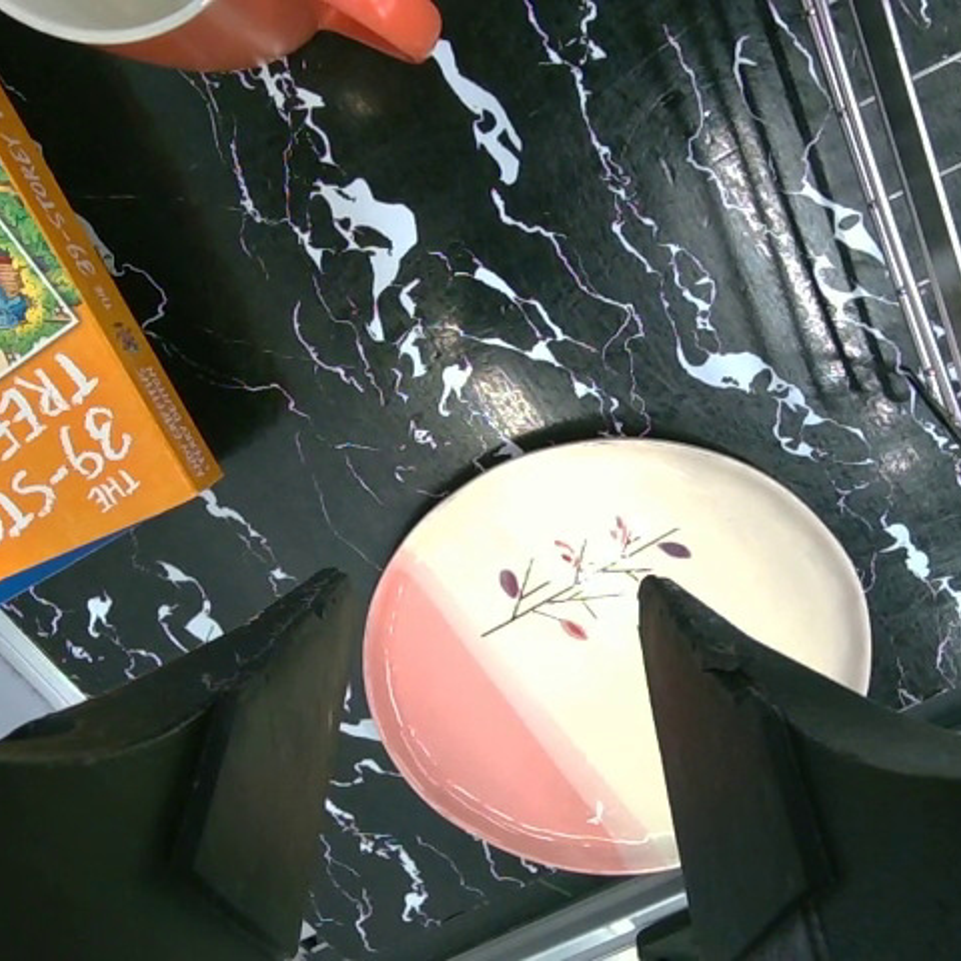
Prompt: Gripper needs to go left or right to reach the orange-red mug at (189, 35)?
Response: That's left.

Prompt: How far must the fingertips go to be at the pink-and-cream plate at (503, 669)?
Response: I'd put it at 7.5 in.

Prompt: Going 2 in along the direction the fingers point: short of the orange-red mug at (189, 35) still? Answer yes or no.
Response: Yes.

